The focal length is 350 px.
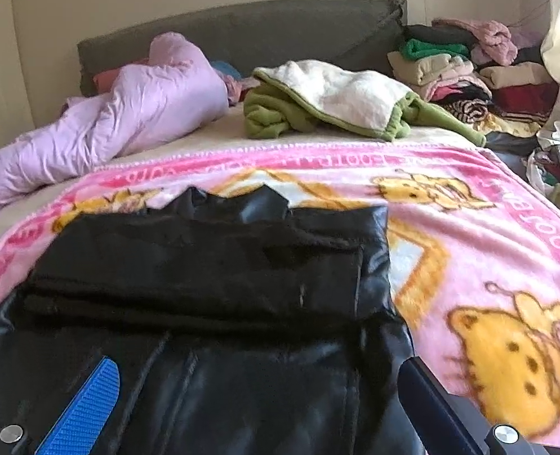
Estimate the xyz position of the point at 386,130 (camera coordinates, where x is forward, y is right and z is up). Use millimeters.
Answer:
(902, 293, 272)

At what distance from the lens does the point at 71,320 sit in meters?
0.309

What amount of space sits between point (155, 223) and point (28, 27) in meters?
2.946

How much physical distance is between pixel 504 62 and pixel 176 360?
6.067ft

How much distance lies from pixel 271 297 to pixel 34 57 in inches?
120.37

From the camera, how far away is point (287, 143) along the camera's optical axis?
92.1 cm

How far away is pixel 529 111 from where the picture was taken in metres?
1.327

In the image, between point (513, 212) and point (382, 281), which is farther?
point (513, 212)

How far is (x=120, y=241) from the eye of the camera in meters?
0.389

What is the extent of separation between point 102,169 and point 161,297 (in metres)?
0.693

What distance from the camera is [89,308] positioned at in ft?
1.017

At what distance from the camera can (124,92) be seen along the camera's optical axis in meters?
0.966

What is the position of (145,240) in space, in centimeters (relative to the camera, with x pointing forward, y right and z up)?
(39.2, -16.0, -1.4)

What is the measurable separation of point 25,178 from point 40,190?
0.079m

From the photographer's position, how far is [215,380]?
242 millimetres

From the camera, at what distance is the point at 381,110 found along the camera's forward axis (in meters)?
0.911

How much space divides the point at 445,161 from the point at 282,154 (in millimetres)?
368

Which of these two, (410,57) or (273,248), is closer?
(273,248)

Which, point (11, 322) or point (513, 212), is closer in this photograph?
point (11, 322)

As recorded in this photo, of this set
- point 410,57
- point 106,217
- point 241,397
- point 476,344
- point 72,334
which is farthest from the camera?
point 410,57

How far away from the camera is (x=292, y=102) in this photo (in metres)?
0.975

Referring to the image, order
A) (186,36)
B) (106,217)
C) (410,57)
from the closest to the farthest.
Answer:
1. (106,217)
2. (410,57)
3. (186,36)

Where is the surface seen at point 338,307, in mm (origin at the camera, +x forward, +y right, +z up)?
(272, 48, -64)
